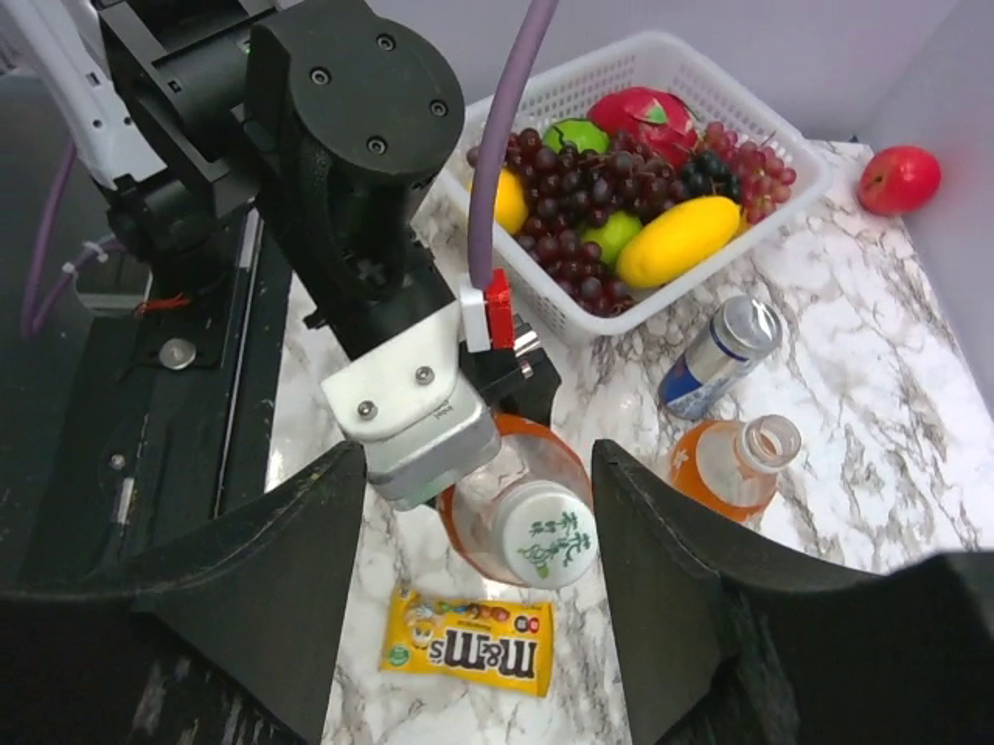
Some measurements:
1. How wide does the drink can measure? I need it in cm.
4.9cm
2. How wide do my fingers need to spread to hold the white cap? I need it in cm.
3.2cm
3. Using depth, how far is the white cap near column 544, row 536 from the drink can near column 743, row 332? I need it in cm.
33.2cm
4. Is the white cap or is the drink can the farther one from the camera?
the drink can
